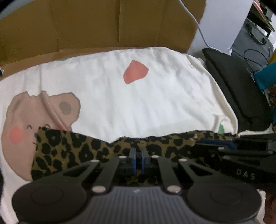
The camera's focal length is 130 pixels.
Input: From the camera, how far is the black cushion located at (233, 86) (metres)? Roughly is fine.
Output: 0.24 m
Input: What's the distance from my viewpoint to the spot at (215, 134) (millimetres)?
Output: 177 mm
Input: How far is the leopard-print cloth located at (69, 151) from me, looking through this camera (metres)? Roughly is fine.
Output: 0.14 m
